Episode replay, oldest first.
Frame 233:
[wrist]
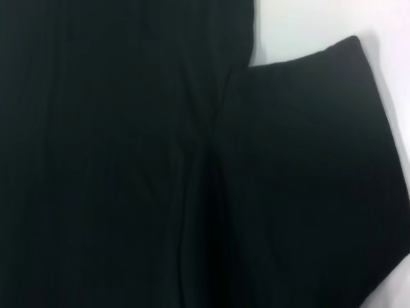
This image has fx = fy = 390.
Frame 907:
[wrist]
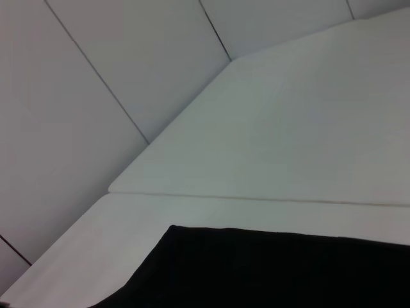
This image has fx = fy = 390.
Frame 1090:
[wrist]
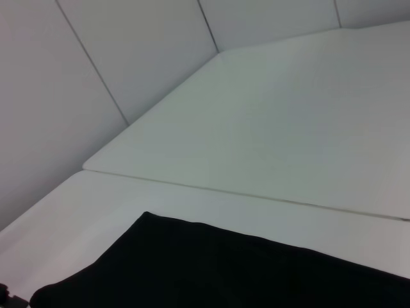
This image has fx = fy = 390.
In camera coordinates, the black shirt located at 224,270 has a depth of 43.6 centimeters.
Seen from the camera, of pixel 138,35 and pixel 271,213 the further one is pixel 138,35.
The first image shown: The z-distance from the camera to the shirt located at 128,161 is 32.0 centimeters.
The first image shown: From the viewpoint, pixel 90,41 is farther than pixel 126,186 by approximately 8.3 centimeters.
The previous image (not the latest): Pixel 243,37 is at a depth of 111.8 centimeters.
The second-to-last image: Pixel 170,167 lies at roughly 80.8 centimeters from the camera.
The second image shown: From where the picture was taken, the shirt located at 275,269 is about 41.5 centimeters away.
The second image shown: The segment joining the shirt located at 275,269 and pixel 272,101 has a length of 45.8 centimeters.
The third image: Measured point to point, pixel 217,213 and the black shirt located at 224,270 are 11.6 centimeters apart.
